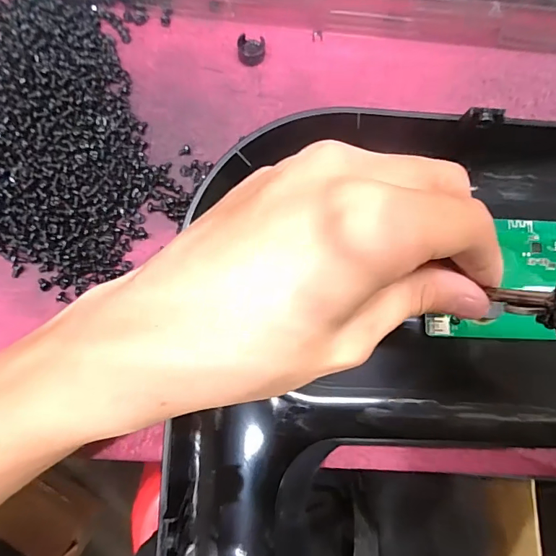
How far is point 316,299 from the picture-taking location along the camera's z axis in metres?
0.114

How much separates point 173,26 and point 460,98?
0.161 meters

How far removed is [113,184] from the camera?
21.3 cm

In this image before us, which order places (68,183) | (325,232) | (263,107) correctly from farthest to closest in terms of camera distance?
(263,107)
(68,183)
(325,232)

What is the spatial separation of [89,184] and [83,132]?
0.028 m

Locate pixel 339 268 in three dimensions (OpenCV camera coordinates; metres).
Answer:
(0.015, -0.002, 0.109)

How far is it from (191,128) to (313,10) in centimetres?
9.6

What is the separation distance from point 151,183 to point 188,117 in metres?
0.041

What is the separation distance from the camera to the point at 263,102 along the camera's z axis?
9.17 inches

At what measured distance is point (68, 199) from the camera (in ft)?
0.682

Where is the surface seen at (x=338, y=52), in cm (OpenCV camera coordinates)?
(3.3, -12.4, 24.1)

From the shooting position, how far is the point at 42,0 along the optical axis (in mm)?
228

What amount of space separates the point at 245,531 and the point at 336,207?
0.496 feet

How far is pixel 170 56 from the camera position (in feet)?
0.766

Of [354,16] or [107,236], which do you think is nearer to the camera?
[107,236]

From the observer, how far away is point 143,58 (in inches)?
9.13

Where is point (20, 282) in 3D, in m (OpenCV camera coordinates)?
(-0.123, 0.002, 0.209)

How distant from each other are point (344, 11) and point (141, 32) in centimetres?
11.1

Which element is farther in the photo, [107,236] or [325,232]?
[107,236]

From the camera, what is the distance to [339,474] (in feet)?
1.426

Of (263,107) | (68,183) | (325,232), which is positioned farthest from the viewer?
(263,107)

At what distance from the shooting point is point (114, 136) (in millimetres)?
219

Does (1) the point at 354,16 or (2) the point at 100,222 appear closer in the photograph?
(2) the point at 100,222
